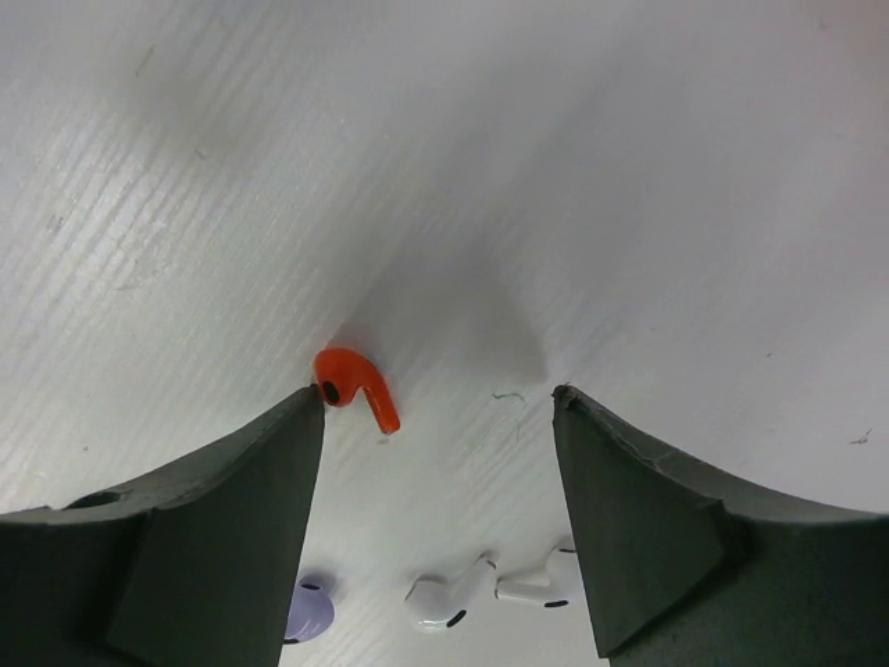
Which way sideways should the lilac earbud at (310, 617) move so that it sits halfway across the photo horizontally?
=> right
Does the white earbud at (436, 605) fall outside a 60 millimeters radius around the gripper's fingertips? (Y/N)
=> Y
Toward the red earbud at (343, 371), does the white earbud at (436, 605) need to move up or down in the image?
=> up
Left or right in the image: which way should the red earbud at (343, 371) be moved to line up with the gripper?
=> right
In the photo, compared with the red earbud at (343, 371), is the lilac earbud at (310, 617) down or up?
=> down
